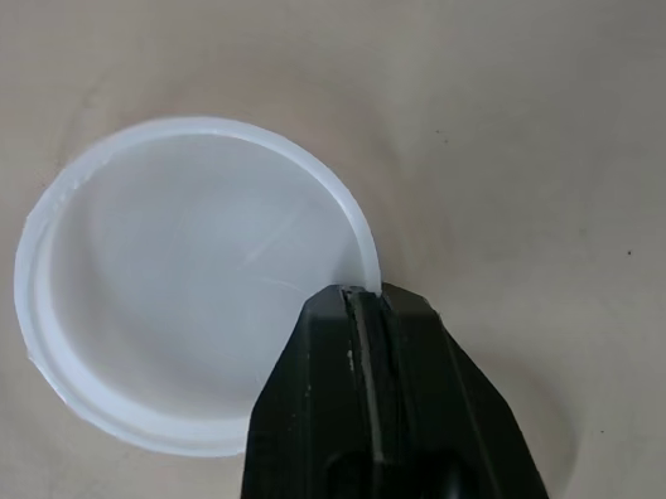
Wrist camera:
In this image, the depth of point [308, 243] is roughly 9.6 cm.
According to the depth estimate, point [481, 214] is 10.1 cm from the camera.
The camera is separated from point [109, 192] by 8.9 cm.
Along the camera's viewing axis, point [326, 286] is 9.3 cm out.
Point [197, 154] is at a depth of 9.1 cm.
